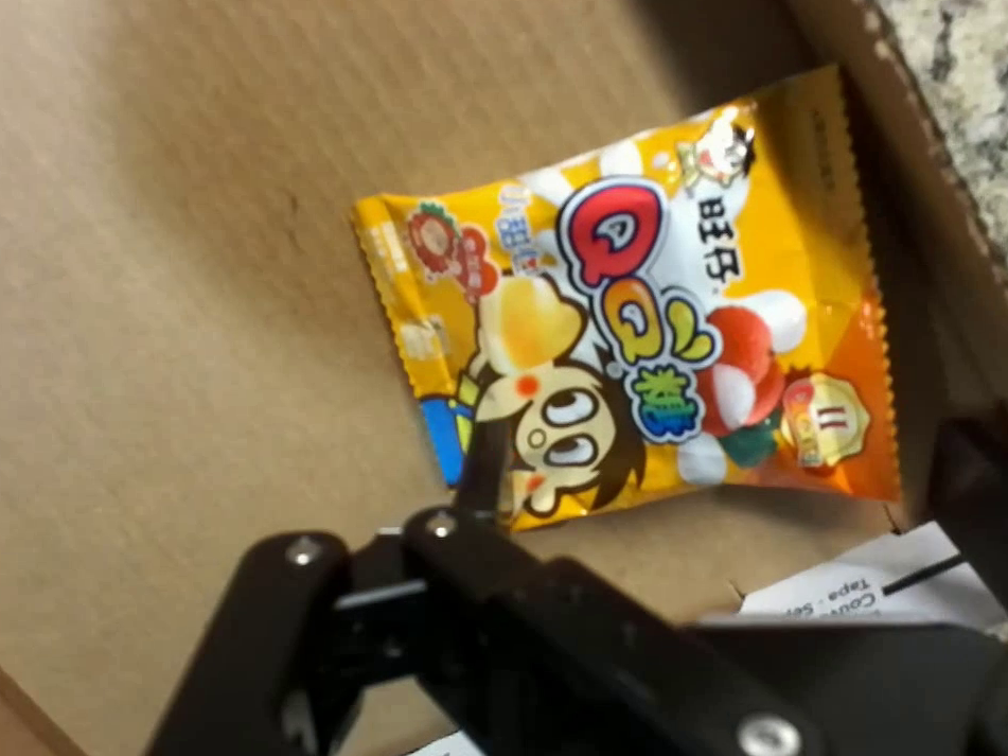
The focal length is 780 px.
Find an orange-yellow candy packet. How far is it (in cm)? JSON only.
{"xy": [632, 293], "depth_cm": 17.1}
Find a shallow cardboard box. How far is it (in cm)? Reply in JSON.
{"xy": [156, 404], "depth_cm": 21.8}
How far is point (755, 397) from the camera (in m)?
0.171
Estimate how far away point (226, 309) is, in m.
0.205
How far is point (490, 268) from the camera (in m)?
0.176
